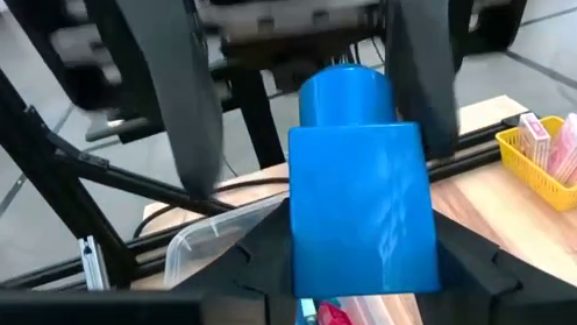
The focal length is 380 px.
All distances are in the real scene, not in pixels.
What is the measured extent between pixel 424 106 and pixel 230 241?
0.403 m

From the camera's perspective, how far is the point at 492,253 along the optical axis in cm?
7.0

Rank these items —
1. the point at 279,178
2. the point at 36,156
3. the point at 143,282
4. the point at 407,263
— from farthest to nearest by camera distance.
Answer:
the point at 279,178 > the point at 143,282 > the point at 36,156 > the point at 407,263

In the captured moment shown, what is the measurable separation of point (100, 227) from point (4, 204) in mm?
2531

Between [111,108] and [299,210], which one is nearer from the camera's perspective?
[299,210]

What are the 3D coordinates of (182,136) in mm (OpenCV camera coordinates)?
(-24, -6, 87)

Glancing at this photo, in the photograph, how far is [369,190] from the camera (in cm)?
8.3

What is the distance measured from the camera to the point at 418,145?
0.085 metres

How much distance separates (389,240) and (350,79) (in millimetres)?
41

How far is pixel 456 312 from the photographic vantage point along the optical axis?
70 millimetres

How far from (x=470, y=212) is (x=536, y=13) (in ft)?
11.844

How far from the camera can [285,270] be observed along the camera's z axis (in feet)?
0.242

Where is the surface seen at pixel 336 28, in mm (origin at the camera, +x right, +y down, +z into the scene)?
(19, -53, 147)

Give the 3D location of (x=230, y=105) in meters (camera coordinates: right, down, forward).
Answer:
(-0.143, -0.144, 0.962)

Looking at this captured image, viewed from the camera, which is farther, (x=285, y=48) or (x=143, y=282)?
(x=143, y=282)

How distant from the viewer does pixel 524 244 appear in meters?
0.482

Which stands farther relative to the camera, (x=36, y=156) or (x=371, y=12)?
(x=36, y=156)

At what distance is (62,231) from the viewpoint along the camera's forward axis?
219.0 cm

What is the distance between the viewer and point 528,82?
2.390 m

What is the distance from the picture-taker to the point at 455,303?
0.071 metres

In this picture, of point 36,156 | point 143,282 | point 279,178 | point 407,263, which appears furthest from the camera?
point 279,178

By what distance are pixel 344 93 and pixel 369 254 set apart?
0.128ft

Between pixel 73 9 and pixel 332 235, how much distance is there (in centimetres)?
12.3
